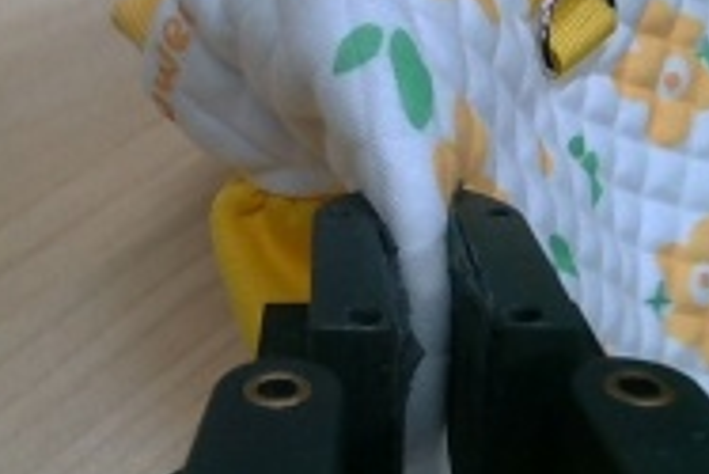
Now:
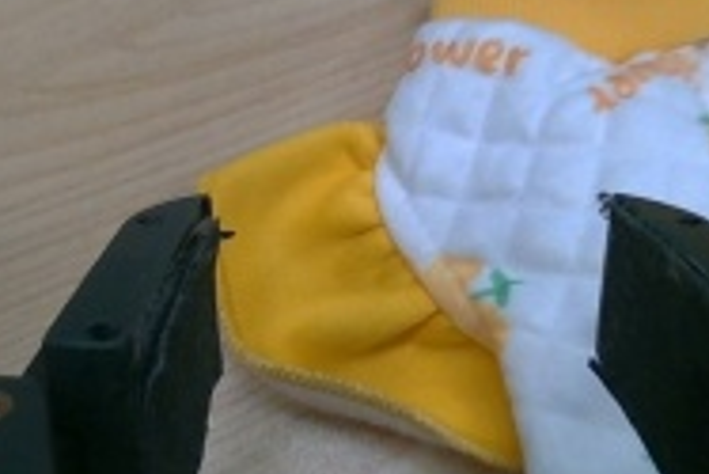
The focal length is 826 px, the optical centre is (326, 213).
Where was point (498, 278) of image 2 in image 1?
moved
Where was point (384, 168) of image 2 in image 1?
moved
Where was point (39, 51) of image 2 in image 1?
out of view
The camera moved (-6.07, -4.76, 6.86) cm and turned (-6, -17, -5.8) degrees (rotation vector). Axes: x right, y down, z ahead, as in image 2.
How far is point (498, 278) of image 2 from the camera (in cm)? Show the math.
Match in image 1: it moved, so can't triangulate
Estimated depth ≈ 13.7 cm
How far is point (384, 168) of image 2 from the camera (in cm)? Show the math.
Match in image 1: it moved, so can't triangulate
Estimated depth ≈ 15.0 cm
